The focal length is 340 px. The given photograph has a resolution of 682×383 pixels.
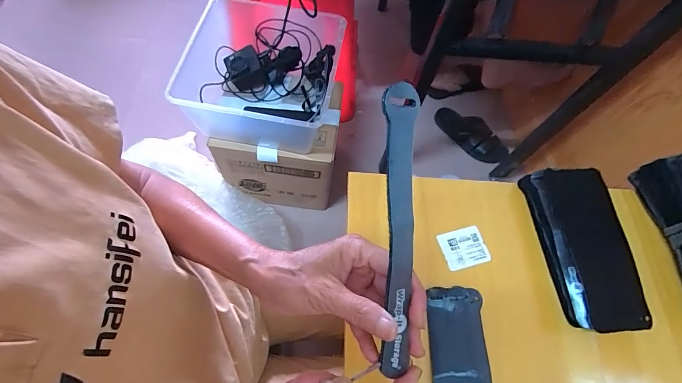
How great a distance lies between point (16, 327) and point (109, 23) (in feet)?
6.458

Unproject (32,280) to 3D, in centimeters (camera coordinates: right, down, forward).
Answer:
(-16.2, 4.7, 16.9)

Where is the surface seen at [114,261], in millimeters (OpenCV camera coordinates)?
(-153, 47, 221)

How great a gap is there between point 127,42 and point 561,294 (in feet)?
6.490

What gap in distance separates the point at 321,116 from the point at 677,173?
59.5 cm

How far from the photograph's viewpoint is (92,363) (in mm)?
193

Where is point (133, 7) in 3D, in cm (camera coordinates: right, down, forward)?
(-101.6, -90.0, 160.3)

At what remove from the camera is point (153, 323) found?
0.245 metres

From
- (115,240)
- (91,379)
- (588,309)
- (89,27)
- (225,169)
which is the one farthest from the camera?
(89,27)

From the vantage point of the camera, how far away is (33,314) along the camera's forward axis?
0.548 feet

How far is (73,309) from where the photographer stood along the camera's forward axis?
0.187 metres

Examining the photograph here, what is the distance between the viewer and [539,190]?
1.572 ft

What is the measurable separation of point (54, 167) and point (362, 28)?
4.822ft

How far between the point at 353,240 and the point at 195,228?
150 mm

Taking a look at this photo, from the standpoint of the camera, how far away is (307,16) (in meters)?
0.730

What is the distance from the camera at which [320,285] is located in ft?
0.783

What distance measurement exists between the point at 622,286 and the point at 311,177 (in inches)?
23.33

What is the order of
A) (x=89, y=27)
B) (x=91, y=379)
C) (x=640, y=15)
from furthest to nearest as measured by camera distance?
(x=89, y=27), (x=640, y=15), (x=91, y=379)

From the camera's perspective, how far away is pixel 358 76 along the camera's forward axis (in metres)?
1.300

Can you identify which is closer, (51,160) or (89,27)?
(51,160)

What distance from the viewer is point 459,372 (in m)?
0.406

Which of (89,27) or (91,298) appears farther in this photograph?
(89,27)

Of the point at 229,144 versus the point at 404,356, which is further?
the point at 229,144
